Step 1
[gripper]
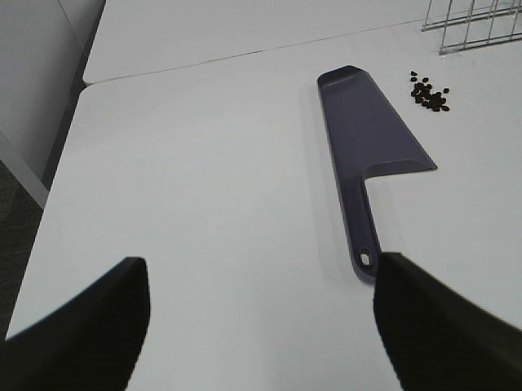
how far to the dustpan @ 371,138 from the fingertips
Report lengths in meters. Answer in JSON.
{"answer_m": 0.411}

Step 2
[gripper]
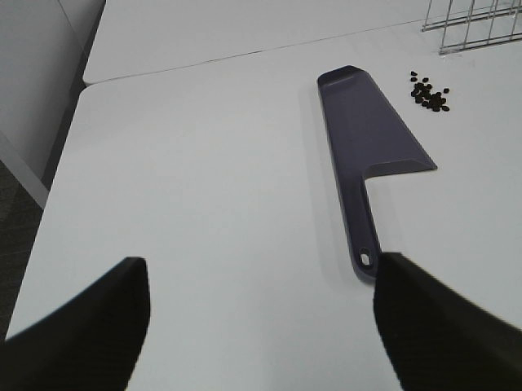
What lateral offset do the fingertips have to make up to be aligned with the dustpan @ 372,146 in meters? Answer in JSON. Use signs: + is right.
{"right_m": 0.143}

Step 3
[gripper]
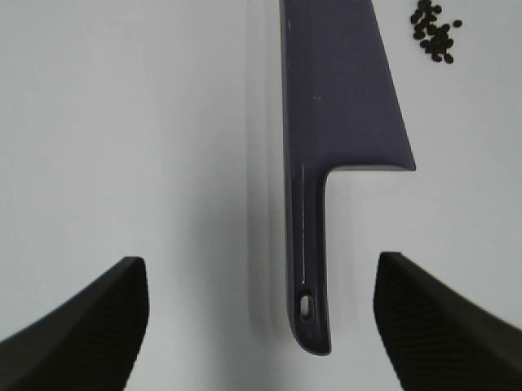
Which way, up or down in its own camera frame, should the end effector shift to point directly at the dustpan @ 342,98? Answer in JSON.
{"answer": "up"}

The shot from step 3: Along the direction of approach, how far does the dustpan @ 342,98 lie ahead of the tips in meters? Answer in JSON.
{"answer_m": 0.262}

